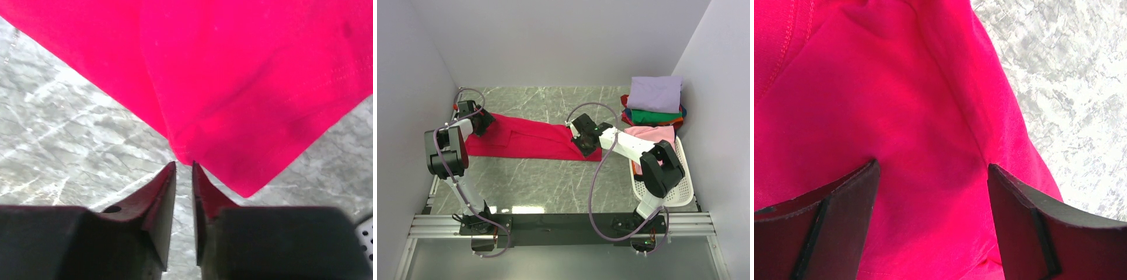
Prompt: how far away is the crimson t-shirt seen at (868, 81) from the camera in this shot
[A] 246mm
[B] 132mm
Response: [B]

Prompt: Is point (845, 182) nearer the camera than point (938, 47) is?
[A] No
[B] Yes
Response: [B]

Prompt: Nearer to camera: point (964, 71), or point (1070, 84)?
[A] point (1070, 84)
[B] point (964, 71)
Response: [B]

